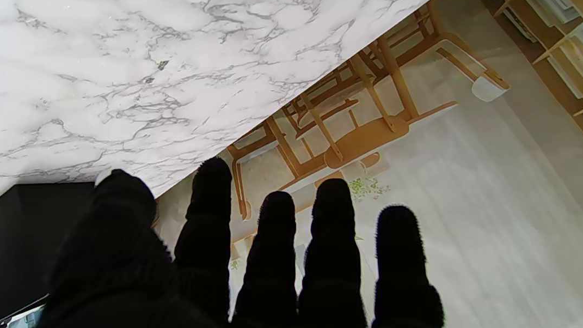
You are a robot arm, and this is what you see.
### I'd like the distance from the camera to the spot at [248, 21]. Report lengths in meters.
0.28 m

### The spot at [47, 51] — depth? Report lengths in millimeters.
200 mm

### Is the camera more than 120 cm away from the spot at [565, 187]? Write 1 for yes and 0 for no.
0

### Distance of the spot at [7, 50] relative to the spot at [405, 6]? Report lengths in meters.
0.42 m

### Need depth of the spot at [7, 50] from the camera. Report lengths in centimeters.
18 cm

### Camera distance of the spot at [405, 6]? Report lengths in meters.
0.40 m

